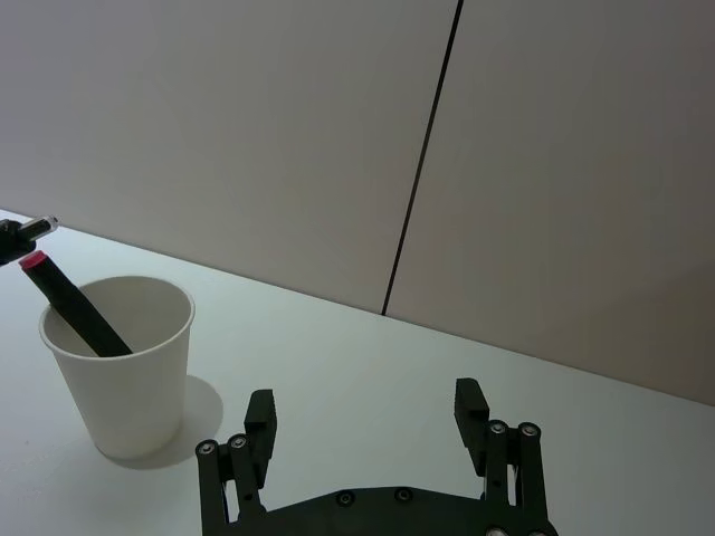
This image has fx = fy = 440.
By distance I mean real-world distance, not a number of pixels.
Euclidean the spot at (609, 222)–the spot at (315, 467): 333 millimeters
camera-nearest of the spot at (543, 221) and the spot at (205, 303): The spot at (543, 221)
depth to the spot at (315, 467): 341 millimeters
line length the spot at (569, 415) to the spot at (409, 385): 161 millimeters
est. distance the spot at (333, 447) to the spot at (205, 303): 219 millimeters
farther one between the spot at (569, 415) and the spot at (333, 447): The spot at (569, 415)
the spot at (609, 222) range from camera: 398 millimeters
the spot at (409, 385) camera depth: 429 millimeters
